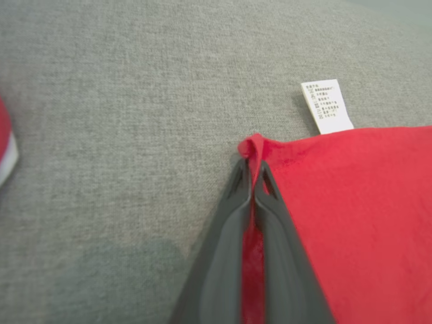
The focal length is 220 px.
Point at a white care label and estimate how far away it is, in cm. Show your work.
Location: (327, 106)
Edges: (318, 81), (336, 131)
Size in the image = sqrt((336 - 318)^2 + (131 - 81)^2) = 53 px
Physical size: about 3.1 cm
Distance from the camera = focal length * physical size / size in the image = 220 * 3.1 / 53 = 12.9 cm
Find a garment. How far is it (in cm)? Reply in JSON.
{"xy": [398, 216], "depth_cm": 11.3}
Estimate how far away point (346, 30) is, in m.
0.19
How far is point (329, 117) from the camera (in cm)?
12.3
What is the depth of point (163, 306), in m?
0.07
